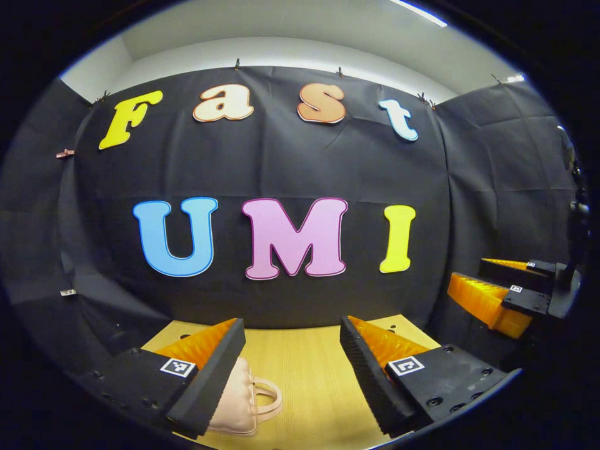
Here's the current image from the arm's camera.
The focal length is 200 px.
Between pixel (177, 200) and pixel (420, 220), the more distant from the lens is pixel (420, 220).
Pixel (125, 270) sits 23.9 inches from the camera.
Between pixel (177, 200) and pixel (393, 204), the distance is 31.6 inches.
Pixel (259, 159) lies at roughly 25.5 inches from the camera.
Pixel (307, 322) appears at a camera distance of 28.9 inches.
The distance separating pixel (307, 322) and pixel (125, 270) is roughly 32.5 inches.
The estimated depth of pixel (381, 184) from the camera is 28.0 inches.
